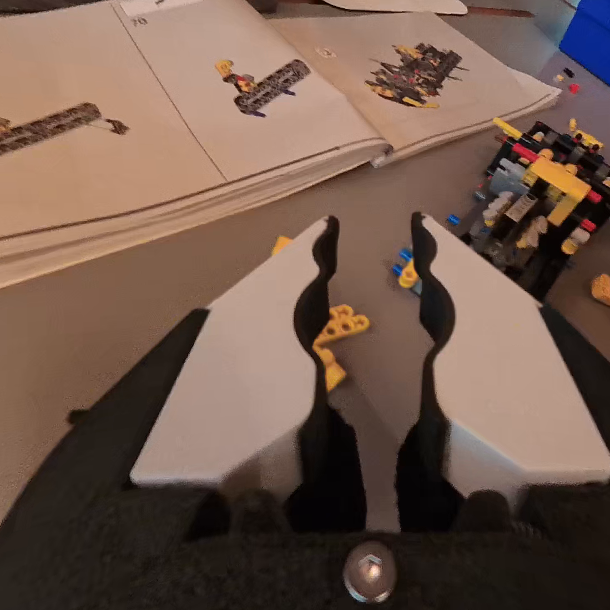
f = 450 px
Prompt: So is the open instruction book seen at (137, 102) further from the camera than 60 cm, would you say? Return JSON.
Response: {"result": false}

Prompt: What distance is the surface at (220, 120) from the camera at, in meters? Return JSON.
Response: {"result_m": 0.278}

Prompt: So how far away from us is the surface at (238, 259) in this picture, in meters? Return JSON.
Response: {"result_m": 0.232}

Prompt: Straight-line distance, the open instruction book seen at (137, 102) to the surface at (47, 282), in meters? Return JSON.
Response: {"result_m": 0.132}

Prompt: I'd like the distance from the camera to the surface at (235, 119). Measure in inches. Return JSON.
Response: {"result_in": 11.0}

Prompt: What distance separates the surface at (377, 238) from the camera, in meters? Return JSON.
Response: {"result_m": 0.257}

